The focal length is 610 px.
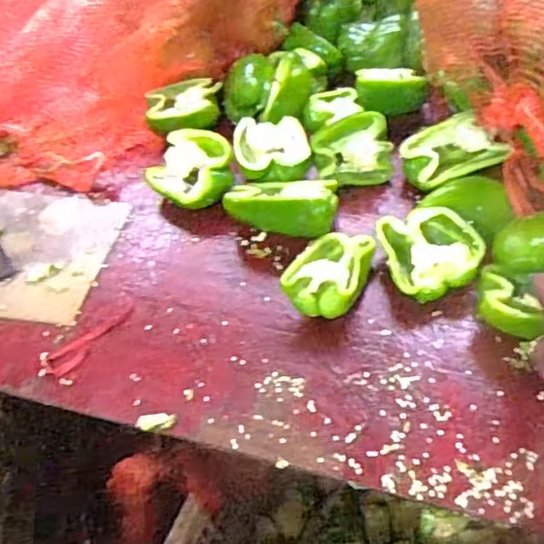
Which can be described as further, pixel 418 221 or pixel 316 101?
pixel 316 101

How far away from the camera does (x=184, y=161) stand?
28.31 inches

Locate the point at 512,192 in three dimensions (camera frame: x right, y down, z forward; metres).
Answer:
(0.260, -0.085, 0.636)

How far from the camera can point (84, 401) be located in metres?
0.585

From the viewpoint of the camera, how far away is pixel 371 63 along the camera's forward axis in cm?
82.5

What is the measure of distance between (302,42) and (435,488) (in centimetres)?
59.7

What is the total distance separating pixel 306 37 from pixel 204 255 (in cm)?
34.7

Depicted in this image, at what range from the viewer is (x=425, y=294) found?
1.899 ft

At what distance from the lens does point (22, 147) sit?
846 mm

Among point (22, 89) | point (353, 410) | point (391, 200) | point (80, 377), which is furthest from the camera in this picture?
point (22, 89)

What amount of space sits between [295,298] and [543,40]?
1.054 feet

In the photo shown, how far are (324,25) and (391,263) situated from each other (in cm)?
43.9

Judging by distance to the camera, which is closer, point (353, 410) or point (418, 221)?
point (353, 410)

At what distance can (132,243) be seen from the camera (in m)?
0.707

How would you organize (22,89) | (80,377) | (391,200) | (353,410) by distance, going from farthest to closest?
(22,89)
(391,200)
(80,377)
(353,410)

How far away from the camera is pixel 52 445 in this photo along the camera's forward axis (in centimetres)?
92.6

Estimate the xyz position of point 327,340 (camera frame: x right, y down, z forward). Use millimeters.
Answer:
(56, 66, 587)

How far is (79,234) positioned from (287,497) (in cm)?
40.8

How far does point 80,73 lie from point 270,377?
0.587 meters

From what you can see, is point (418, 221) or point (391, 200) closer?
point (418, 221)

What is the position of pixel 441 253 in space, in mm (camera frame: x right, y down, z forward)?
(167, -18, 585)

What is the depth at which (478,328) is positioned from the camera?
58.2 centimetres

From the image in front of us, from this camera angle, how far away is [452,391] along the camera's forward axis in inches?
21.23
